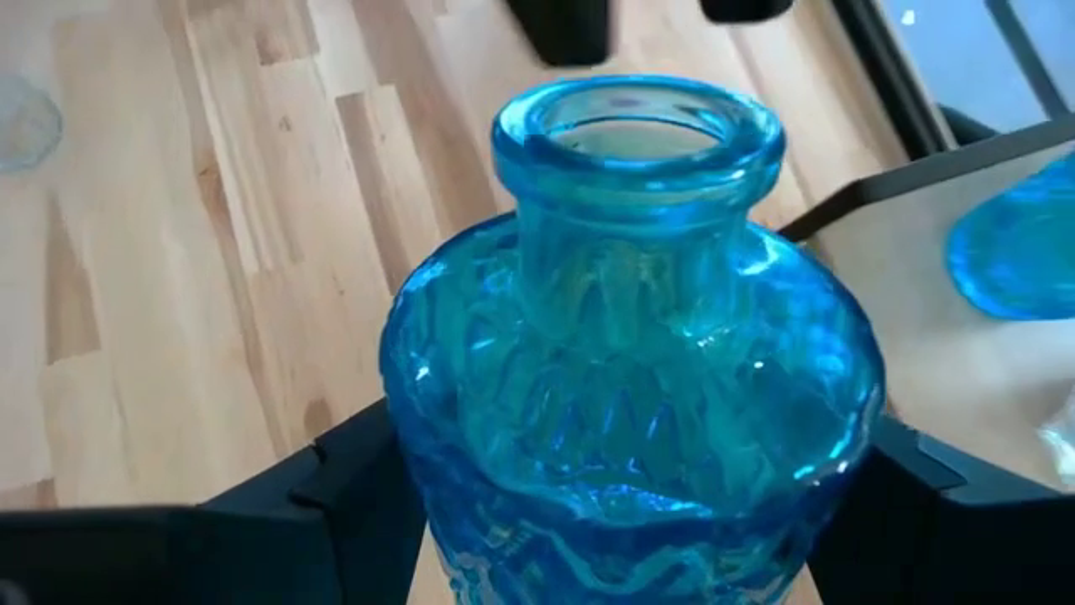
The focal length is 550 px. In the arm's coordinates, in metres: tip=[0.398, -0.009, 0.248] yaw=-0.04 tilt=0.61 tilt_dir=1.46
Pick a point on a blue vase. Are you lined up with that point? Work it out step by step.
Blue vase: at (632, 404)
Spot straight below the gripper: (601, 394)
Gap right in the image ~ -0.003 m
Gap up in the image ~ -0.005 m
Image right, in the arm's axes = (cos(yaw), sin(yaw)) = (cos(-0.04), sin(-0.04)) = (0.999, -0.040)
Image up, in the arm's axes = (-sin(yaw), cos(yaw)) = (0.040, 0.999)
Move = gap right * image right + gap up * image up = -0.003 * (0.999, -0.040) + (-0.005) * (0.040, 0.999) = (-0.003, -0.005) m
Goal = tip + move = (0.398, -0.009) + (-0.003, -0.005) = (0.395, -0.014) m
Length of the move = sqrt((-0.003)**2 + (-0.005)**2) = 0.006 m
Lined up (within 0.02 m)? 0.006 < 0.02, so yes
